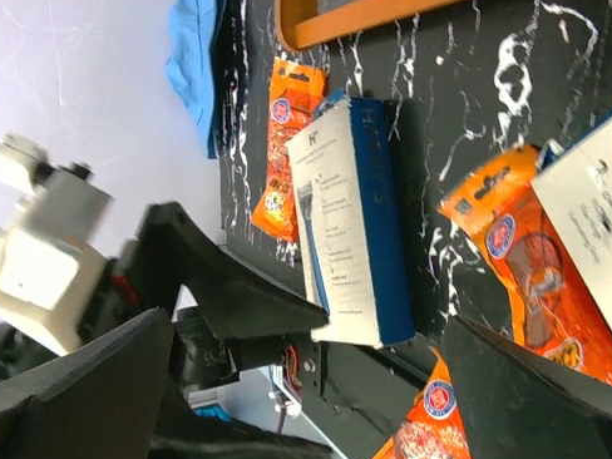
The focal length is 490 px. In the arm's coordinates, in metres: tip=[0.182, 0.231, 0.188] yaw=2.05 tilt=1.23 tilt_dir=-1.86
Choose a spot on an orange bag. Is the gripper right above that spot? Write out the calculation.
Orange bag: pixel (296, 85)
Spot straight below the gripper: (593, 281)
Error right in the picture ≈ -0.322 m
Error up in the picture ≈ 0.137 m
Picture right, in the arm's axes = (cos(yaw), sin(yaw)) = (cos(2.05), sin(2.05)) = (-0.461, 0.887)
Picture up, in the arm's axes = (-sin(yaw), cos(yaw)) = (-0.887, -0.461)
Move = error right × picture right + error up × picture up = -0.322 × (-0.461, 0.887) + 0.137 × (-0.887, -0.461) = (0.027, -0.349) m
Goal = tip + move = (0.182, 0.231) + (0.027, -0.349) = (0.209, -0.118) m
Length of the move = √(0.027² + (-0.349)²) = 0.350 m
Lined up (within 0.02 m)? 0.350 ≥ 0.02, so no
